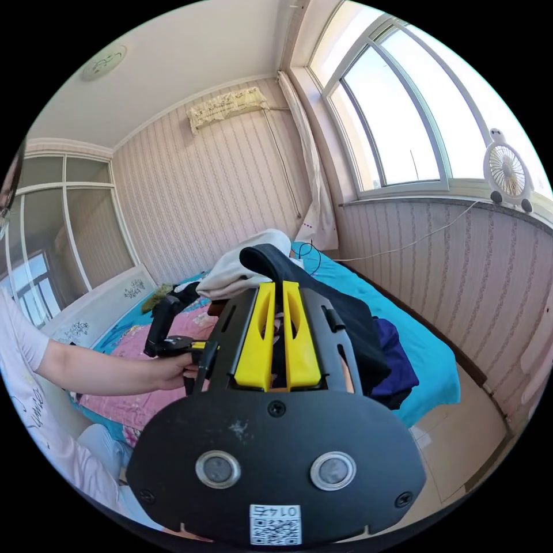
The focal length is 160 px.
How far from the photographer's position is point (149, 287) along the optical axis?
190.8 cm

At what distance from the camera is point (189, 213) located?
181.8 centimetres

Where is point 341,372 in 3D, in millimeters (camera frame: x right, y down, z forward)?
(27, 38, 58)

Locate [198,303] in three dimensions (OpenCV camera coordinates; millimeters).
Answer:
(-606, 172, 1139)

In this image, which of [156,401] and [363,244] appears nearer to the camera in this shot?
[156,401]

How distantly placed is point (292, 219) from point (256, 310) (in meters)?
2.090

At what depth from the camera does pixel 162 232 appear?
1838 mm

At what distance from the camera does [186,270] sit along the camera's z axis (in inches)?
81.90

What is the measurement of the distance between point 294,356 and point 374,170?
188.1 cm

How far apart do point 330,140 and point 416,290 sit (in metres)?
1.693

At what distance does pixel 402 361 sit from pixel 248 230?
6.644 feet

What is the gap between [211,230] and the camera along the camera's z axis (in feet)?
6.351

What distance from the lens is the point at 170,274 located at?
6.785 ft

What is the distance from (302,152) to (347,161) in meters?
0.606

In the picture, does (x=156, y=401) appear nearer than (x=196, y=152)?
Yes

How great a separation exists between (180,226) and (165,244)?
1.164 feet

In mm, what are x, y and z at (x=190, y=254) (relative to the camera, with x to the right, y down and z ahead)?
(-1191, -360, 2012)

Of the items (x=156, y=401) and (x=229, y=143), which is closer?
(x=156, y=401)

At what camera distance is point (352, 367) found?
0.200ft

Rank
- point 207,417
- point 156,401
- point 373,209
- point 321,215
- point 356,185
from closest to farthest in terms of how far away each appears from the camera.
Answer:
point 207,417, point 156,401, point 373,209, point 356,185, point 321,215

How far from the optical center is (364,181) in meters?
1.413

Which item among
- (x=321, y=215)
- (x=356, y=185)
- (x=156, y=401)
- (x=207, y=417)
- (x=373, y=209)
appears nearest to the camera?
(x=207, y=417)

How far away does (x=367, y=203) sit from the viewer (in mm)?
1215
